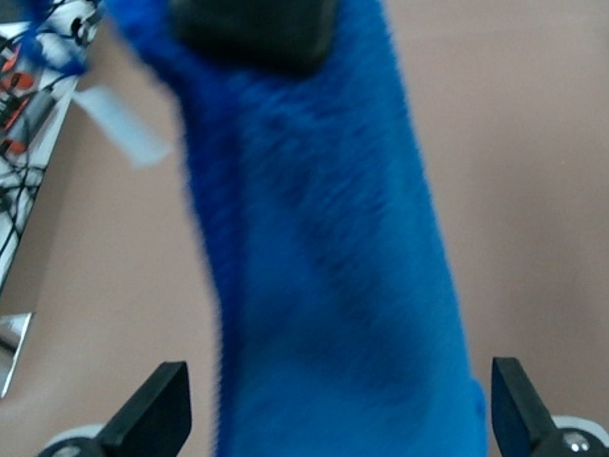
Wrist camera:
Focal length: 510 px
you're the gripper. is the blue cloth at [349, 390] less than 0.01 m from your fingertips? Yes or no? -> No.
